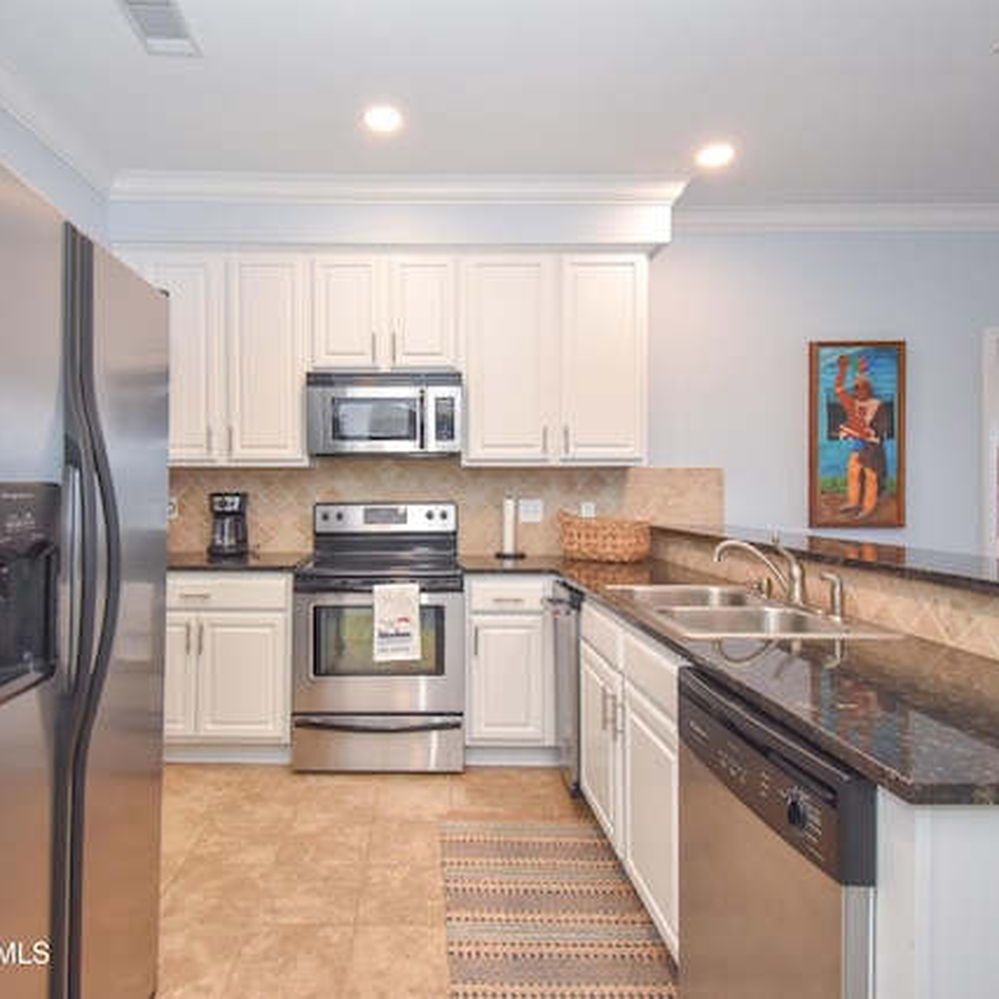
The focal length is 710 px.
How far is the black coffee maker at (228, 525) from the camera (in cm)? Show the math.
Edge pixels: (228, 492), (228, 558)
Real span ≈ 32.6 cm
Apparent span = 558 - 492 = 66 px
Distance from the camera = focal length · real span / apparent span = 710 · 32.6 / 66 = 350.7 cm
